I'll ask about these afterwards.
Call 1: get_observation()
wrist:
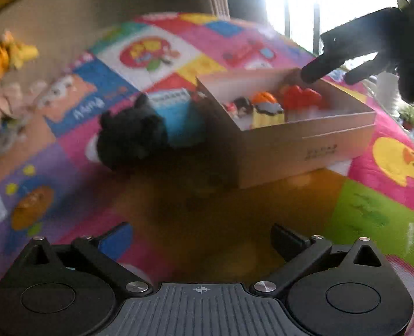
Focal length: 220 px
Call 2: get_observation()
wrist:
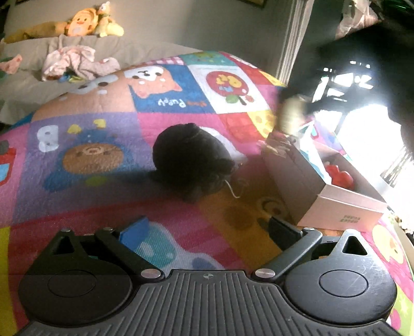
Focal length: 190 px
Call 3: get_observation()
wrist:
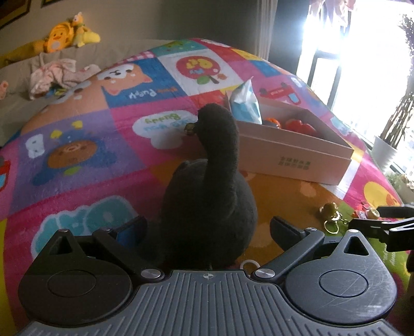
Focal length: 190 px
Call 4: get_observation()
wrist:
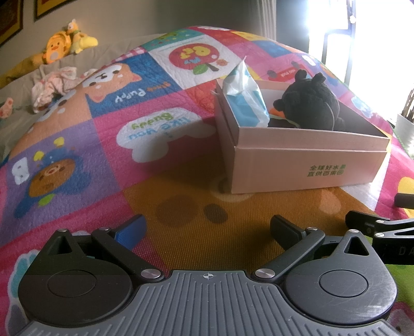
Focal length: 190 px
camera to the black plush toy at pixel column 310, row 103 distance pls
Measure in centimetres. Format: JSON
{"answer_cm": 19.1}

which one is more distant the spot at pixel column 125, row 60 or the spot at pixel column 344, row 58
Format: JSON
{"answer": "spot at pixel column 344, row 58"}

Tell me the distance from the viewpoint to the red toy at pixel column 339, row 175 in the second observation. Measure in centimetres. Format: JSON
{"answer_cm": 32.4}

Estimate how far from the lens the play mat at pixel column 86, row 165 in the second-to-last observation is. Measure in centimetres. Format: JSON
{"answer_cm": 21.7}

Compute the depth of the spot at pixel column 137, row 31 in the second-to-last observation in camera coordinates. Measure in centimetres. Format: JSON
{"answer_cm": 105.8}

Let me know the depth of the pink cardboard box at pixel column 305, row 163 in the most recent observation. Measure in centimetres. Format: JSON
{"answer_cm": 16.3}

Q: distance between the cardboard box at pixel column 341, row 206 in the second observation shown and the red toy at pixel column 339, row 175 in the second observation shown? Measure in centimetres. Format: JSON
{"answer_cm": 15.0}

